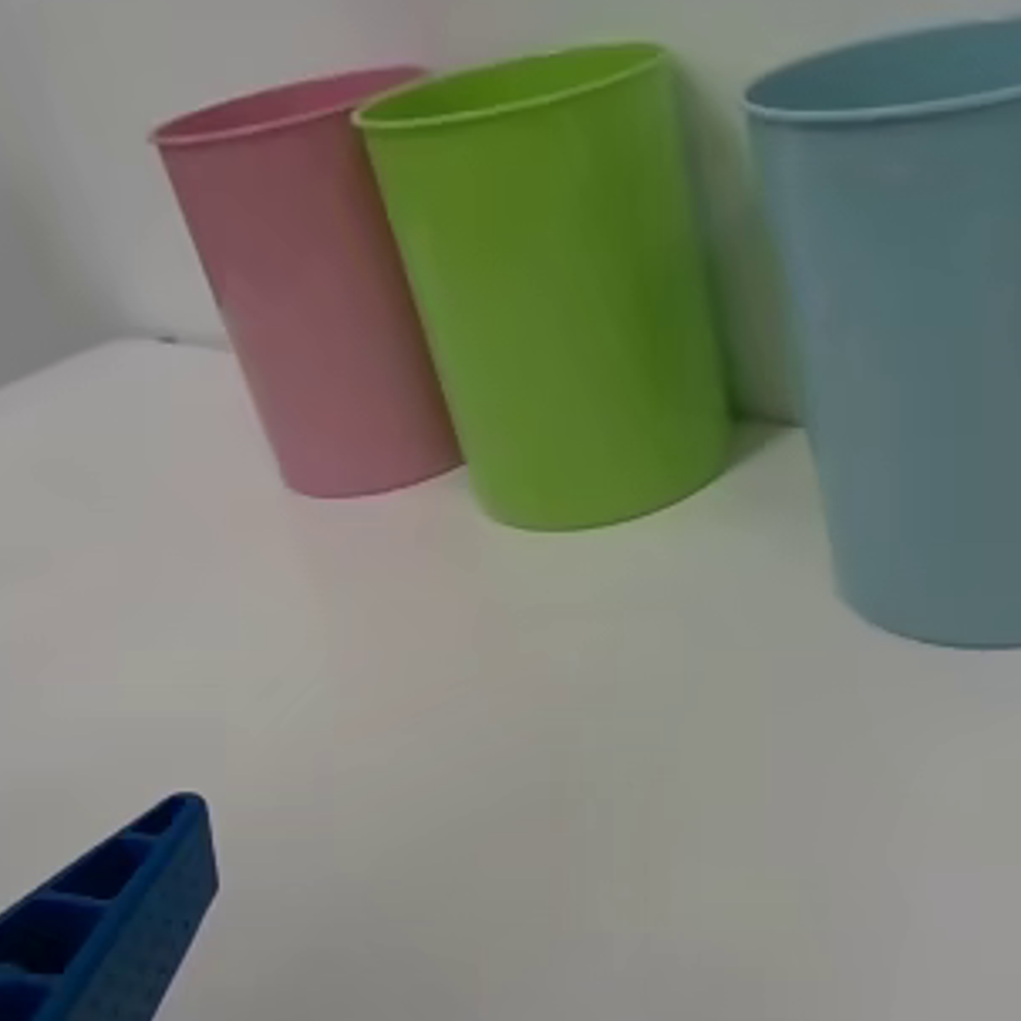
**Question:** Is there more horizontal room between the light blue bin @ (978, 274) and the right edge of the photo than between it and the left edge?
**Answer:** no

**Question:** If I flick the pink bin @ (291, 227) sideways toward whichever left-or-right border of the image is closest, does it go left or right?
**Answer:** left

